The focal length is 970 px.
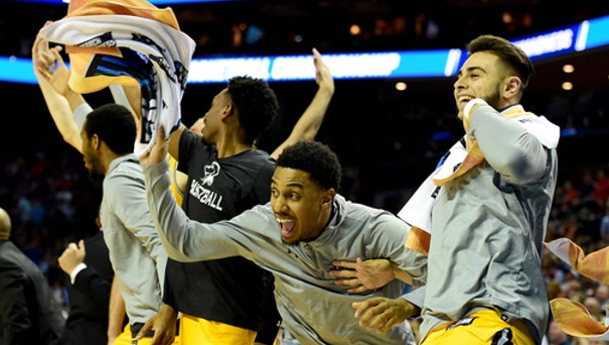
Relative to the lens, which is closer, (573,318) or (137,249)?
(573,318)

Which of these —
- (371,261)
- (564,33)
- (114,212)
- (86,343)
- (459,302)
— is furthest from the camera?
(564,33)

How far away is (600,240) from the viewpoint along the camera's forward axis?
14457mm

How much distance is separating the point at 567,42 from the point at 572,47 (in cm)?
20

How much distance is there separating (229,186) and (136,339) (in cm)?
90

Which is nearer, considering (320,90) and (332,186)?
(332,186)

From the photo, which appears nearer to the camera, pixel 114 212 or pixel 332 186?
pixel 332 186

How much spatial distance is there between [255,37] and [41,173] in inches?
264

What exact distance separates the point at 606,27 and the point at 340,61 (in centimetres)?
671

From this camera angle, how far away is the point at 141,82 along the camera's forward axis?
3.84 meters

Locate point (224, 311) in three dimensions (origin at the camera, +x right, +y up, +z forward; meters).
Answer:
(-0.36, -0.63, 4.37)

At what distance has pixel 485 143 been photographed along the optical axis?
2.98 m

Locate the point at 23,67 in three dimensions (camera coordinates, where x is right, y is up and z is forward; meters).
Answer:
(-7.14, 2.67, 24.71)

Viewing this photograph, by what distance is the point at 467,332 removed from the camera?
2978mm

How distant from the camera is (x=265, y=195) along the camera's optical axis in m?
4.40

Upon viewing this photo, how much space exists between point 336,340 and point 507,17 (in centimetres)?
2107

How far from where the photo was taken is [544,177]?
126 inches

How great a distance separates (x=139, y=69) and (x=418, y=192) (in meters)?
1.23

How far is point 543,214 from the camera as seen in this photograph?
130 inches

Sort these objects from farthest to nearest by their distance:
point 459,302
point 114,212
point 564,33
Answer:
point 564,33 → point 114,212 → point 459,302

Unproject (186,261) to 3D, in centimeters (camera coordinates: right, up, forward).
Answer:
(-49, -37, 404)

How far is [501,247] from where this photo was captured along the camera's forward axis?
10.1 feet

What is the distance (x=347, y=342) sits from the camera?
387 cm
